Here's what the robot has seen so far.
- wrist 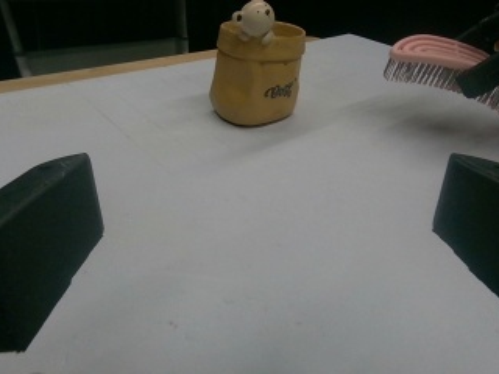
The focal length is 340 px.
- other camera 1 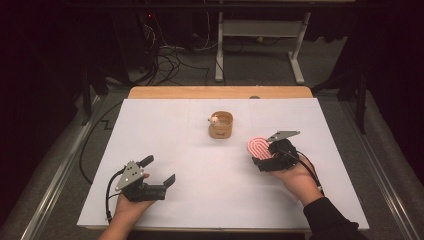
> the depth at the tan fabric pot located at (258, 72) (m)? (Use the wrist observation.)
approximately 0.281 m
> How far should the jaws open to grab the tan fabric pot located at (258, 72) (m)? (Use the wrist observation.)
approximately 0.074 m
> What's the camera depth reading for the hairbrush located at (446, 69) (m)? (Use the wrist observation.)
approximately 0.294 m
